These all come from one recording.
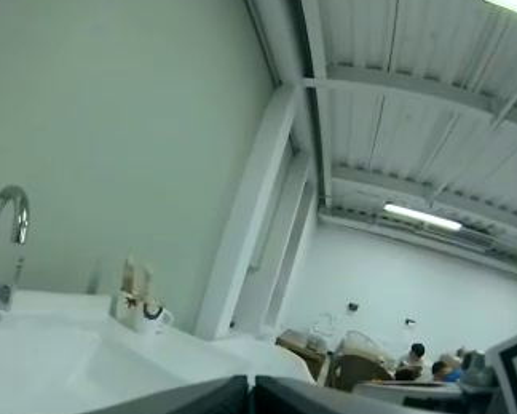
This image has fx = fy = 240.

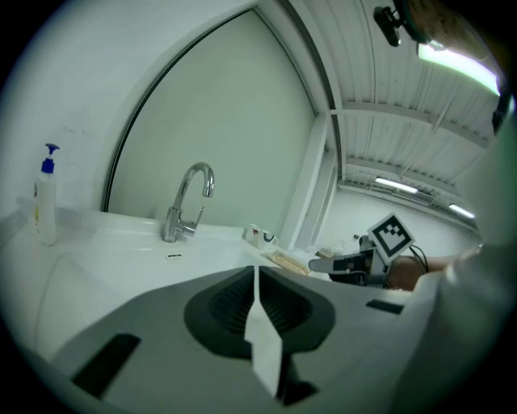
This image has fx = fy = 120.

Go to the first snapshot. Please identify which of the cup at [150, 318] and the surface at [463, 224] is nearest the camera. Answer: cup at [150, 318]
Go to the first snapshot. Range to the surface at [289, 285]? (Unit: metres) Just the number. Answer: 3.11
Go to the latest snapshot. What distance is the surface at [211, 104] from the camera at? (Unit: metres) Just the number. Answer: 0.47
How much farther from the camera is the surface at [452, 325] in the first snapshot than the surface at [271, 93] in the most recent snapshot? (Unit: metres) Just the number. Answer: 2.62
